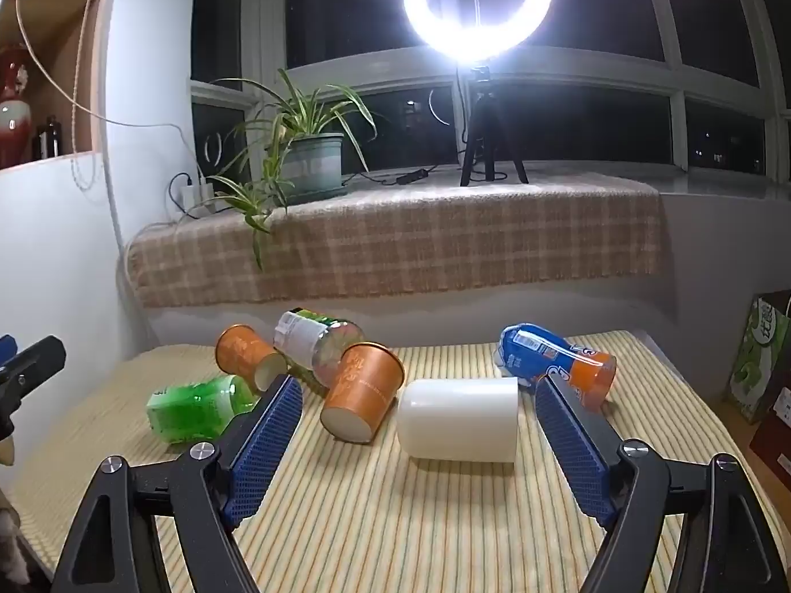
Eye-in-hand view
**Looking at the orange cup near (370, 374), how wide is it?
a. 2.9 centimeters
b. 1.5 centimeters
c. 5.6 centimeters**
c.

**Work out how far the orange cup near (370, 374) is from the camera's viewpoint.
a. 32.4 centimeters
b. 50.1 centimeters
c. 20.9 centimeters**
a.

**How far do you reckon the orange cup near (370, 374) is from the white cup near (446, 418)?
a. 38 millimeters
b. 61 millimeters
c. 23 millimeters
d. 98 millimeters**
d.

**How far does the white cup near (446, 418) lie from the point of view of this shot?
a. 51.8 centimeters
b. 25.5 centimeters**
b.

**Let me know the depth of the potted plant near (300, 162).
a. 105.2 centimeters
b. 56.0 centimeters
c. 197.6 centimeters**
b.

